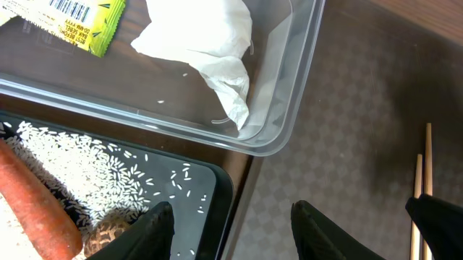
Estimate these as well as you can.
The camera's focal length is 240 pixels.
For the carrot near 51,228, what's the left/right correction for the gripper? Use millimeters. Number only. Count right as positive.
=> -141
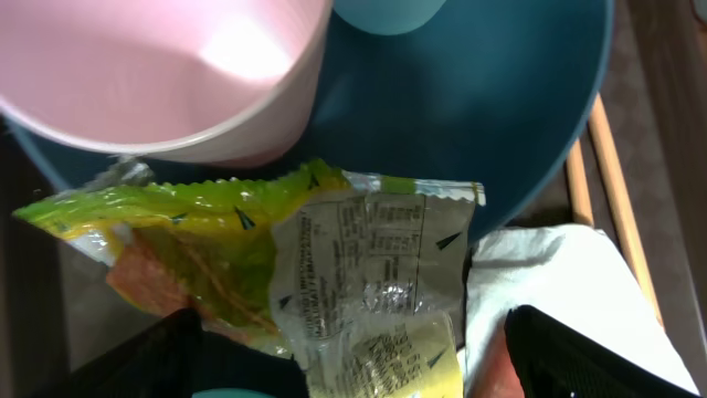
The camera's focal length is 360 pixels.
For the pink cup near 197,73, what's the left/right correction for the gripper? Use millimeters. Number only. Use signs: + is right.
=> -67
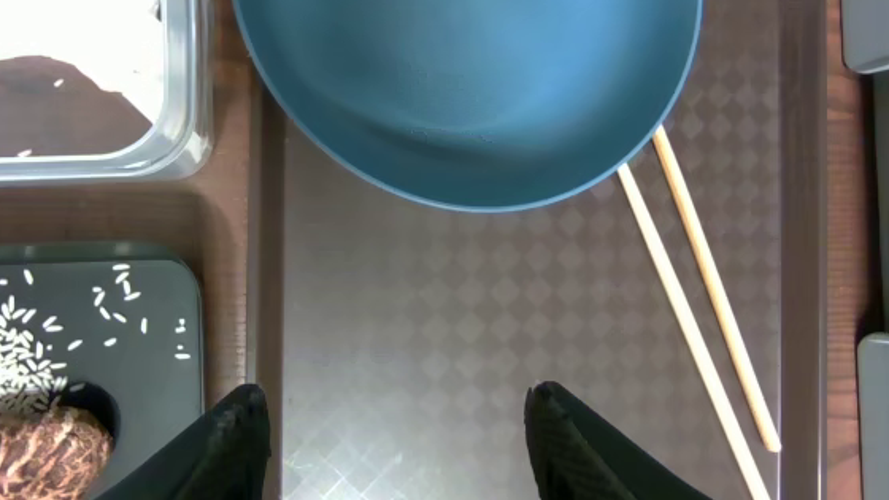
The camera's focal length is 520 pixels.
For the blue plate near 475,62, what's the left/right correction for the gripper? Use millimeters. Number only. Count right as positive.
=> +39
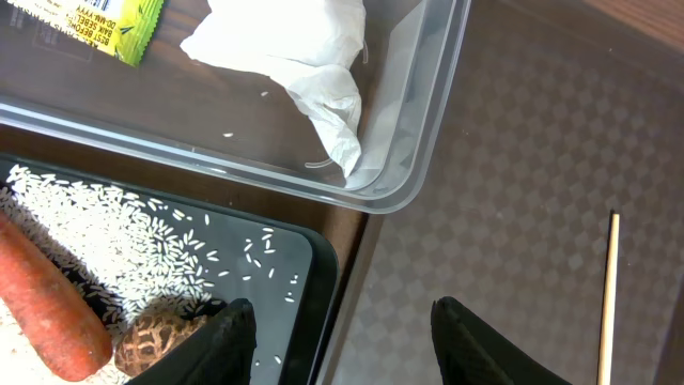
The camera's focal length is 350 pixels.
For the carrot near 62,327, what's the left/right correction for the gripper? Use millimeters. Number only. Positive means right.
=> -145
